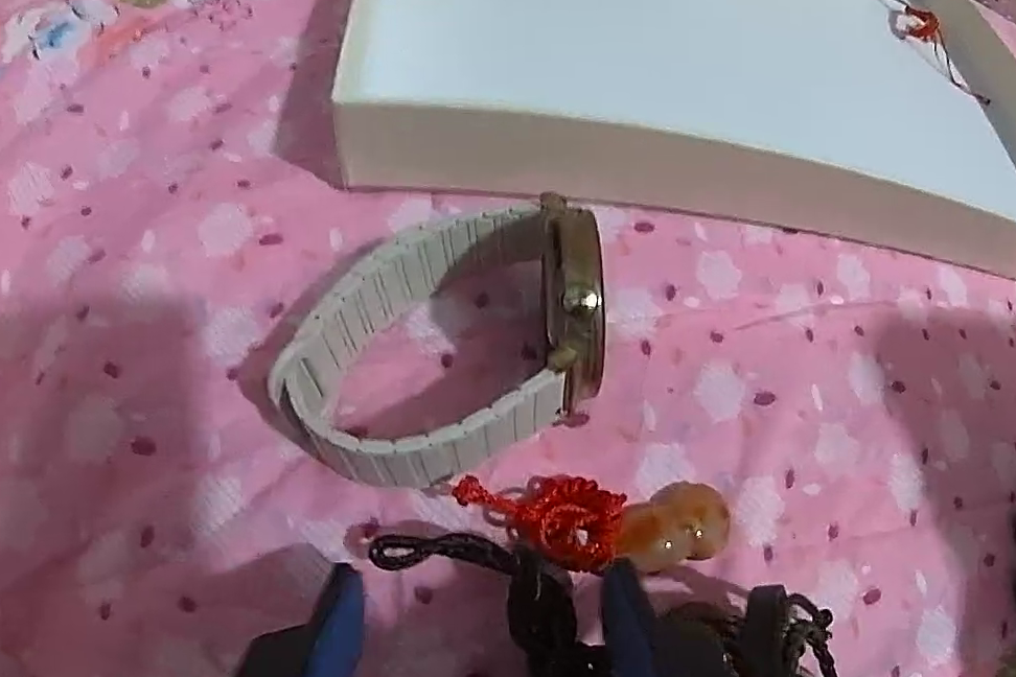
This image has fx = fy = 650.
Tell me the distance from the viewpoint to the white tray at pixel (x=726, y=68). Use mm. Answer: About 210 mm
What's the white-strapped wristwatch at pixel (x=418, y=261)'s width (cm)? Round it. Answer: About 7 cm
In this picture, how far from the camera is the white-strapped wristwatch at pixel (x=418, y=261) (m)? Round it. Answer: About 0.15 m
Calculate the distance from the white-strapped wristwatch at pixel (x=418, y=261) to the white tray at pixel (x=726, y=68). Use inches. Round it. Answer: About 6 in
